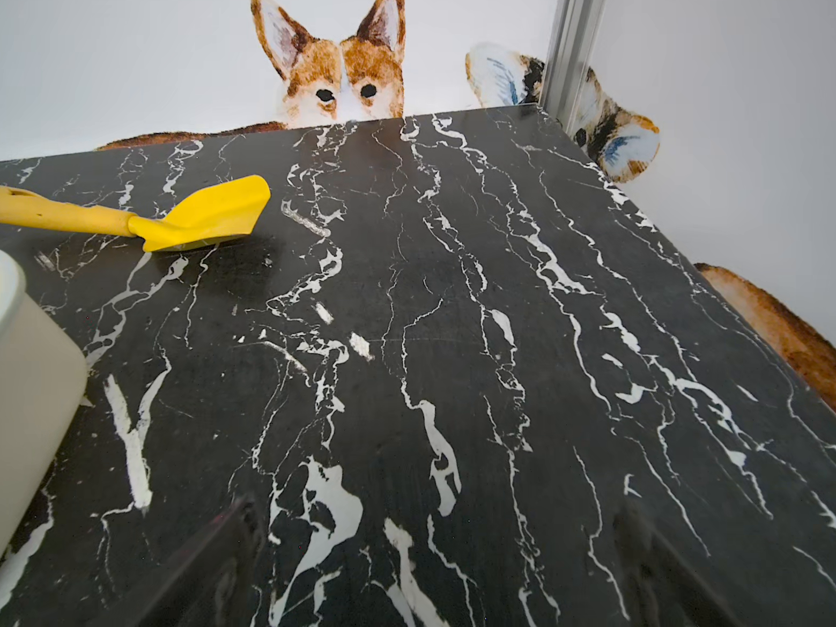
Which way and how far, horizontally and vertically, to line the fingers up with the yellow toy shovel? Tell me briefly.
0.158 m left and 0.029 m up.
If I'm looking through this camera, how far away is the yellow toy shovel? Tell me briefly.
About 0.257 m.
If the end effector travels 0.02 m straight along where it's pointed, does it stop short of the white tub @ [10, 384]? Reply YES or NO.
YES
Relative to the gripper, how far over to the left or right is the white tub? Tell me briefly.
Something like 0.169 m left.
